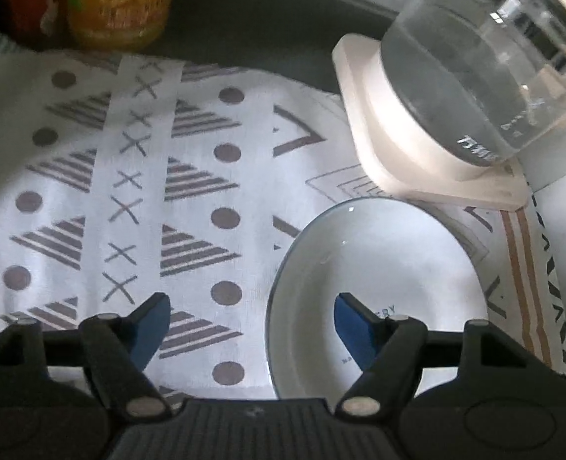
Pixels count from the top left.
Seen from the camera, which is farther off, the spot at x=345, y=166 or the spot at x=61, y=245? spot at x=345, y=166
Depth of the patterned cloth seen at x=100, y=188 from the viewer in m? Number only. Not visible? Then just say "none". 0.20
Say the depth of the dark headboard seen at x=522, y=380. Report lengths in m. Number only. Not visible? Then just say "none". none
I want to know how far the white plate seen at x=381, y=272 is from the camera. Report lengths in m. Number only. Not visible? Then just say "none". 0.25
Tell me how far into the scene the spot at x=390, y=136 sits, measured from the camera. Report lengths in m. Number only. 0.26
